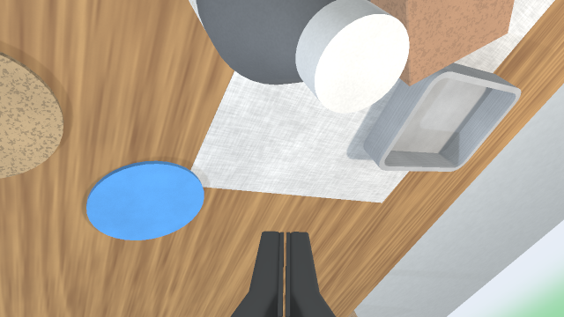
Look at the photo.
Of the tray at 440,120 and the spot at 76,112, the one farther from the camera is the tray at 440,120.
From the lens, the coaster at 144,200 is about 31.7 cm away.
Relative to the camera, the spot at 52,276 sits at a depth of 34.4 cm.
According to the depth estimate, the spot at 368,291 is 71.7 cm from the camera.
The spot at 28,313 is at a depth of 36.7 cm.
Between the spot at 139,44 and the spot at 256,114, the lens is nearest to the spot at 139,44.
